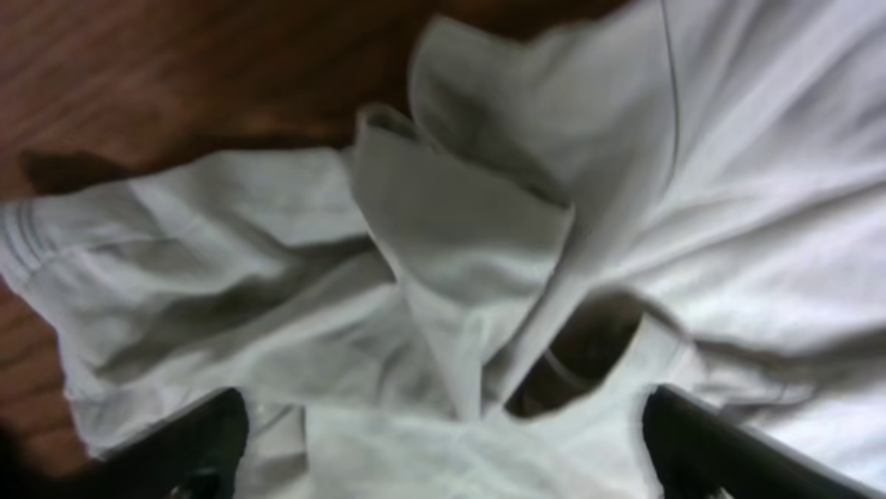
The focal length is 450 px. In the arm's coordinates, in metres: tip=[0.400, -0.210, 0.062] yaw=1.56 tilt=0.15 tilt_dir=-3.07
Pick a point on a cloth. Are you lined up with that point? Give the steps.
Cloth: pixel (638, 154)
Spot straight below the gripper: (446, 289)
Error right in the image ≈ 0.053 m
Error up in the image ≈ 0.050 m
Image right, in the arm's axes = (cos(yaw), sin(yaw)) = (cos(1.56), sin(1.56)) = (0.011, 1.000)
Image up, in the arm's axes = (-sin(yaw), cos(yaw)) = (-1.000, 0.011)
Move = error right × image right + error up × image up = 0.053 × (0.011, 1.000) + 0.050 × (-1.000, 0.011) = (-0.049, 0.054) m
Target = tip + move = (0.400, -0.210) + (-0.049, 0.054) = (0.351, -0.156) m
Length of the move = √((-0.049)² + 0.054²) = 0.073 m
Lined up (within 0.02 m)? 0.073 ≥ 0.02, so no
